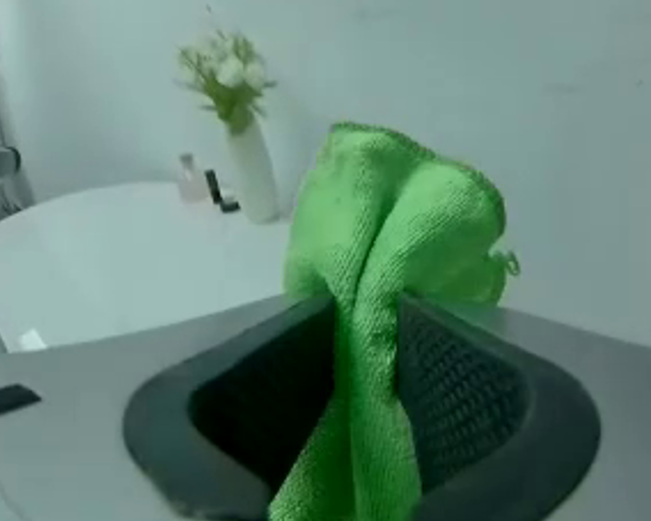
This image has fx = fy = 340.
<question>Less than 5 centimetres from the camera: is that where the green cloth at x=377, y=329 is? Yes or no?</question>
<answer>no</answer>
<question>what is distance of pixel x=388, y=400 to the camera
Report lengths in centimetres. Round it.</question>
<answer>about 12 centimetres</answer>
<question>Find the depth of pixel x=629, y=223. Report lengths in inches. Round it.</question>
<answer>about 15 inches</answer>
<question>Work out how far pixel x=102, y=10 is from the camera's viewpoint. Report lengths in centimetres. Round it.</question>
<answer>about 80 centimetres</answer>
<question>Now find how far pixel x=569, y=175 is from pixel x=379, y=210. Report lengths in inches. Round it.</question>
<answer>about 17 inches</answer>
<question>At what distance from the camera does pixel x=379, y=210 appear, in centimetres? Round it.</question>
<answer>about 12 centimetres</answer>
